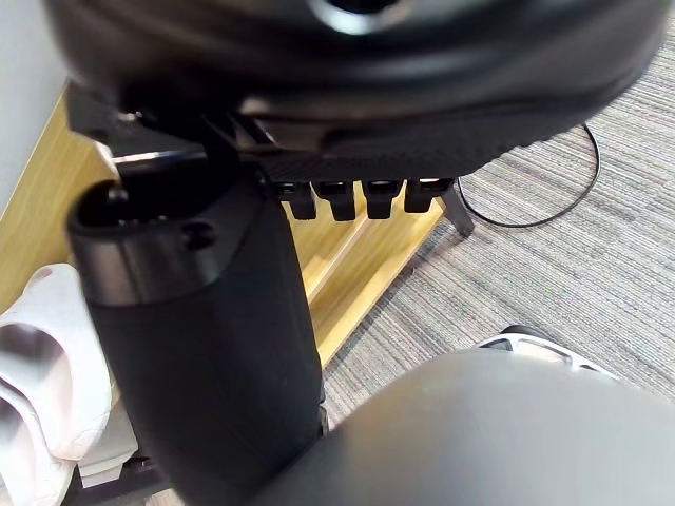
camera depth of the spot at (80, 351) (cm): 30
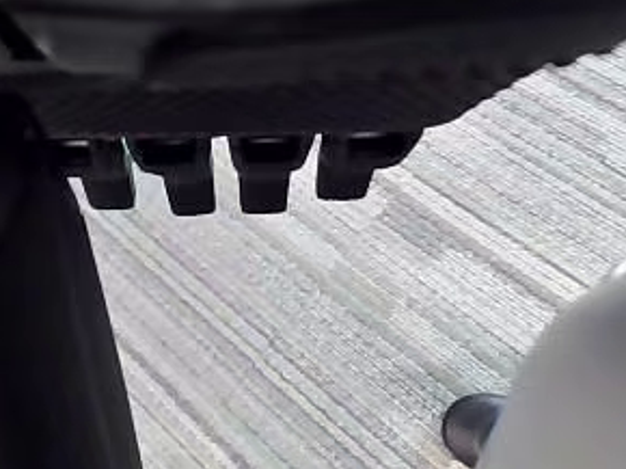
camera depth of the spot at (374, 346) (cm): 59
